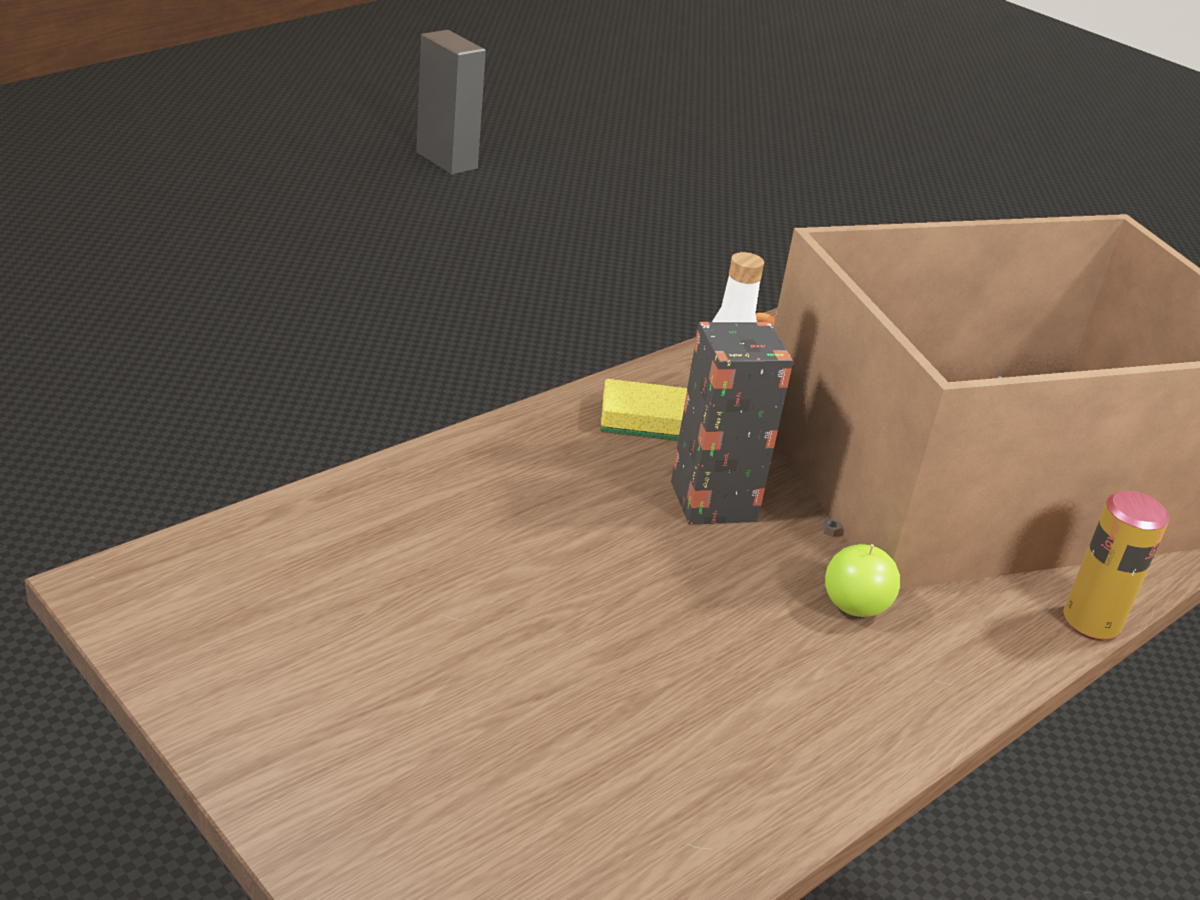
**Question:** In terms of distance from the camera, by what margin does the sponge @ (642, 409) exceed the can @ (1115, 564) (centimeters)?
**Answer:** 23cm

**Question:** how far the sponge @ (642, 409) from the can @ (1115, 564)
Answer in centimeters.
**Answer:** 48cm

**Question:** Find which of the point at (1191, 621) and the point at (1165, 548) lies farther from the camera.
**Answer:** the point at (1191, 621)

